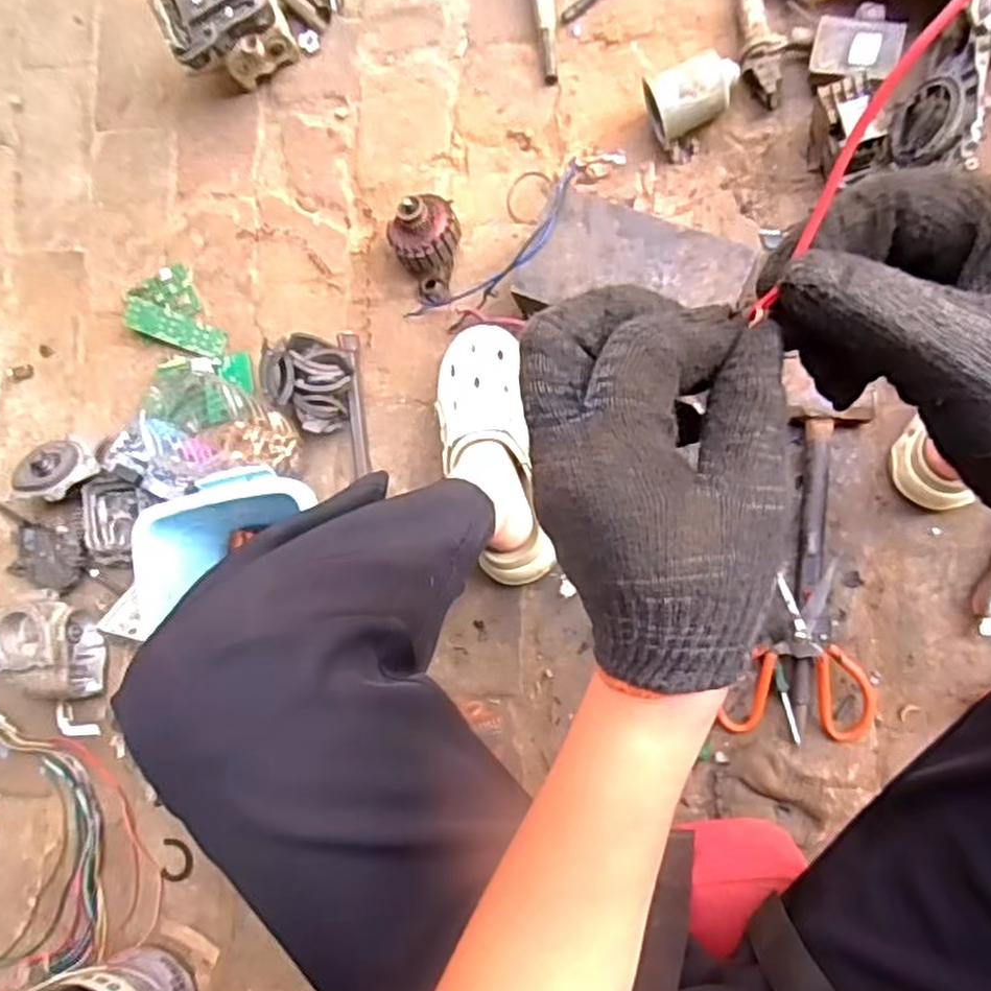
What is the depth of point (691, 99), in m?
0.726
